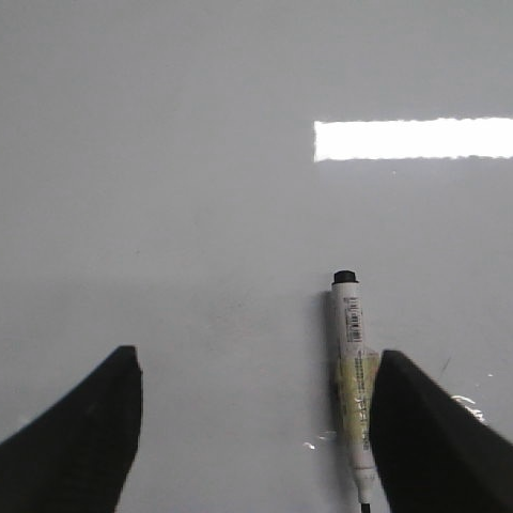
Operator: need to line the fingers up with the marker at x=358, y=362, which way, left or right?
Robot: right
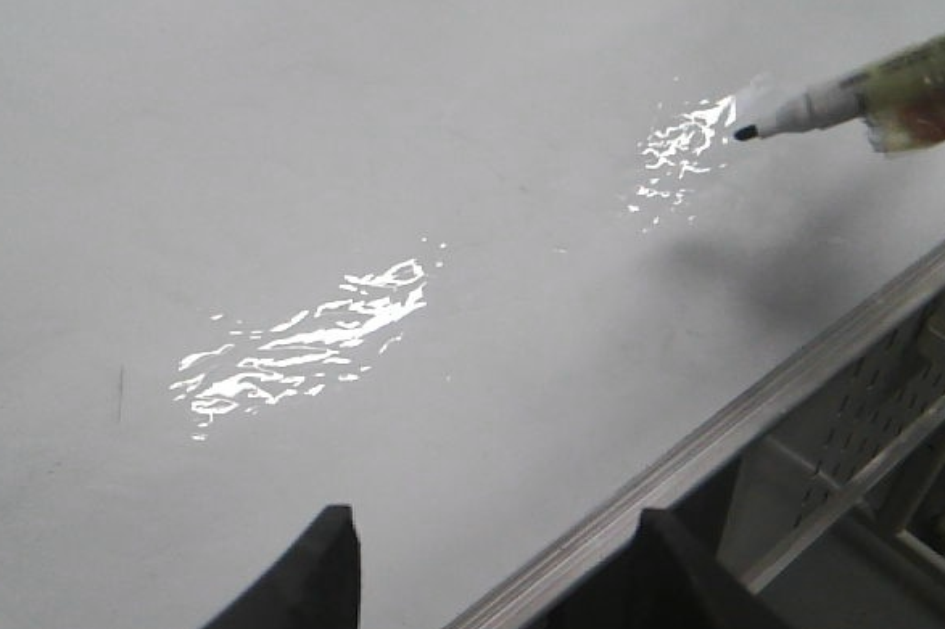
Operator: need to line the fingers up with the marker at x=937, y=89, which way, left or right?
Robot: right
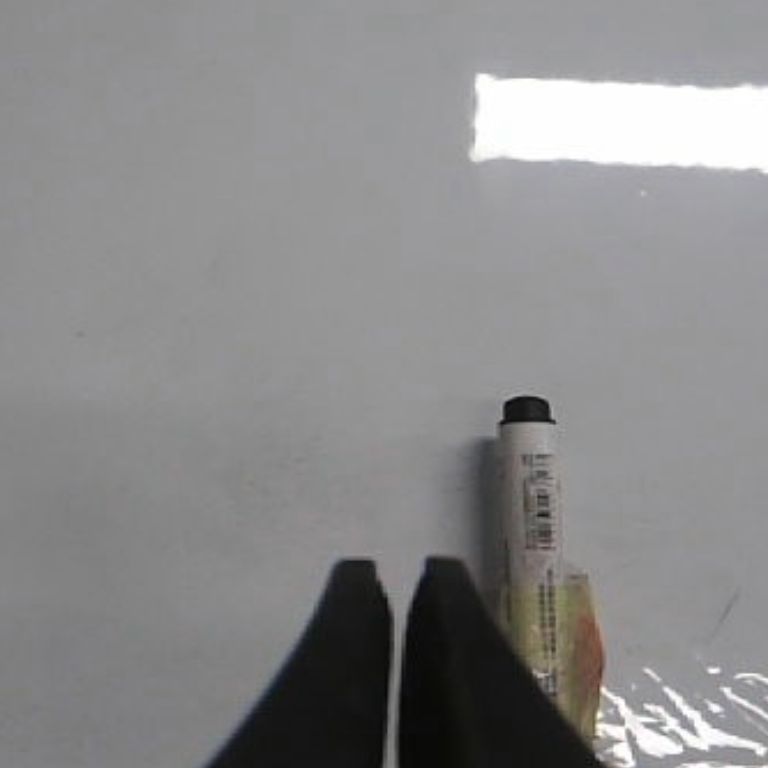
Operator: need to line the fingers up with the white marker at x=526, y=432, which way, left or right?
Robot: right
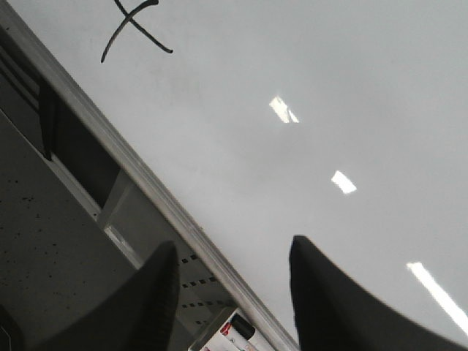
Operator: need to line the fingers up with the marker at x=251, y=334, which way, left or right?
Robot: right
